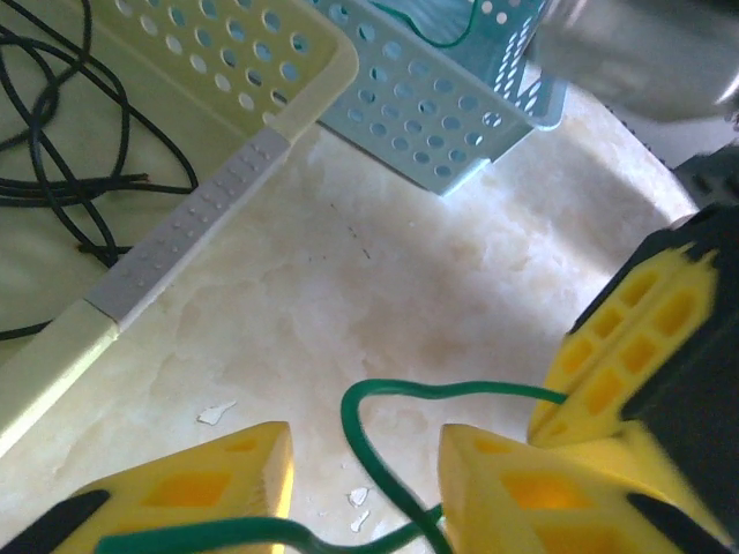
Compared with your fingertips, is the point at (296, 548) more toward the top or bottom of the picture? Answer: bottom
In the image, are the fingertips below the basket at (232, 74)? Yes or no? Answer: yes
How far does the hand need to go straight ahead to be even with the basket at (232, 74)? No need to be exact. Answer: 7 in
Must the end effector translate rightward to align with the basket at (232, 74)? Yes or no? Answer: no
